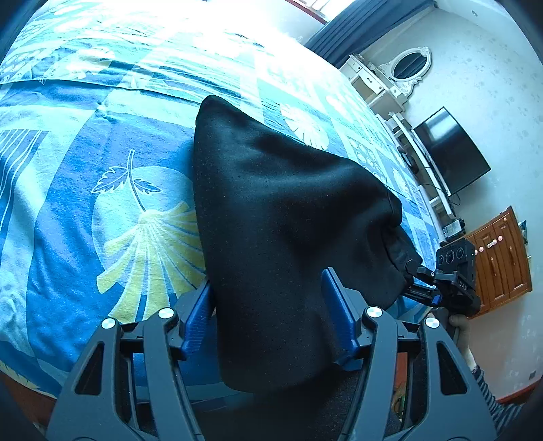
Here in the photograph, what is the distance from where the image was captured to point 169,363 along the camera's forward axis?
0.155ft

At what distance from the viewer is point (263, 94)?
33.9cm

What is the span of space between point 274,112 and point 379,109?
2360 mm

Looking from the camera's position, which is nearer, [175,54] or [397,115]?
[175,54]

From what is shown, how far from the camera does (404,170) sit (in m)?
0.80

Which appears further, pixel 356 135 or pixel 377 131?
pixel 377 131

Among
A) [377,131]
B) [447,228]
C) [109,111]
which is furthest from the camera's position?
[447,228]

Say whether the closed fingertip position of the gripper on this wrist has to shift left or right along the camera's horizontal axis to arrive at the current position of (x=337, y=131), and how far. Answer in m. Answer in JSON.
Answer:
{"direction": "right", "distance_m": 0.164}

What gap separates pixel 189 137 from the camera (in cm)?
19.8

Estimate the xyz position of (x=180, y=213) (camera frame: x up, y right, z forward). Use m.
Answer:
(0.004, -0.073, 0.157)

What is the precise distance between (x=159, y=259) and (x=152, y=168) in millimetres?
82

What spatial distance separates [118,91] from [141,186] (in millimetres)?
154

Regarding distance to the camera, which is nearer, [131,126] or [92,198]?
[92,198]

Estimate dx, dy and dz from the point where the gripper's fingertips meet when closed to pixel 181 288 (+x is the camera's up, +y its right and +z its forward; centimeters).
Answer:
(-1.4, -6.3, 0.0)

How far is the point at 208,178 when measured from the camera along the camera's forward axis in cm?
13.1

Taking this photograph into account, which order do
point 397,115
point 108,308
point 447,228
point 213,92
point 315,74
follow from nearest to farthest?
point 108,308
point 213,92
point 315,74
point 447,228
point 397,115

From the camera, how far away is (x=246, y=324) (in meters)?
0.10

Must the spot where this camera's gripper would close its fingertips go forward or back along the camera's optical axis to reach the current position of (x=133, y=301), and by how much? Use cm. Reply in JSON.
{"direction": "back", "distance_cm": 2.4}

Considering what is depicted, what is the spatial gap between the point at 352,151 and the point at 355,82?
8.499 feet

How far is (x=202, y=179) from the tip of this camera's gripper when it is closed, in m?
0.08

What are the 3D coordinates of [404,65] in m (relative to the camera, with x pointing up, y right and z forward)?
(2.193, 1.903, 1.918)

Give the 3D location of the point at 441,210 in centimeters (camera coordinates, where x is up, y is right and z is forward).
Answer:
(7.4, 150.1, 138.8)

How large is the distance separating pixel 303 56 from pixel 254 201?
3.602 feet

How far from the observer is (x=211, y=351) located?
122 mm

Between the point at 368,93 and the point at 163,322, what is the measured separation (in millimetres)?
2827

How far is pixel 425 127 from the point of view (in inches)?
62.57

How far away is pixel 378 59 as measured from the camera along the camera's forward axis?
218.1 centimetres
